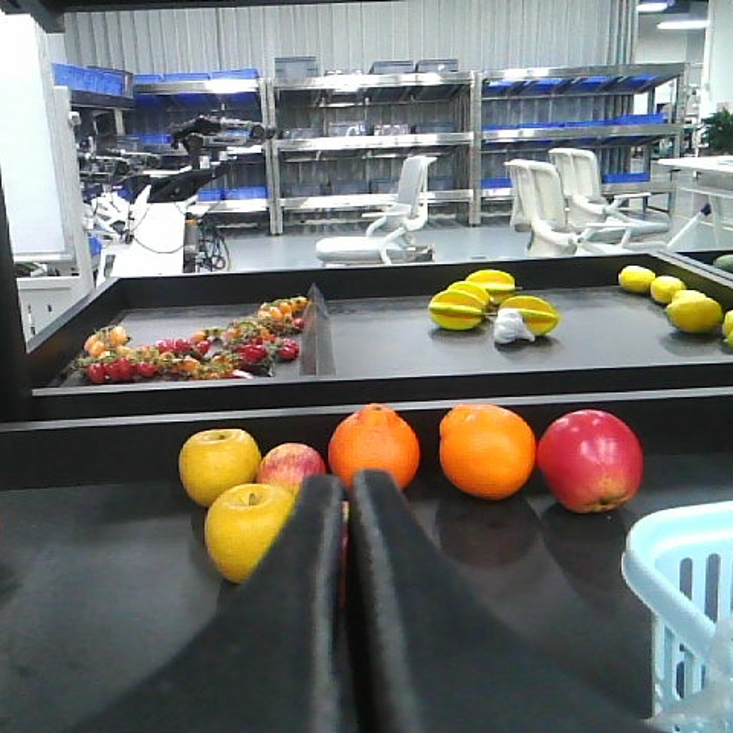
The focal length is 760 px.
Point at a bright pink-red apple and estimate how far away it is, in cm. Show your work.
Position in the image: (591, 460)
Endpoints: (546, 485), (636, 436)
Size in pixels = √((636 - 546)² + (485 - 436)²) = 102 px
True size ≈ 9.3 cm
Depth = focal length · true size / size in pixels = 760 · 9.3 / 102 = 69.3 cm
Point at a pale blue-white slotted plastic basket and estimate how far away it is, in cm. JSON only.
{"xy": [729, 596], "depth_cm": 42.3}
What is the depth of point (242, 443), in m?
0.743
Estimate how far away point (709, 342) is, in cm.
121.4
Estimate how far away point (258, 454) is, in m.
0.757
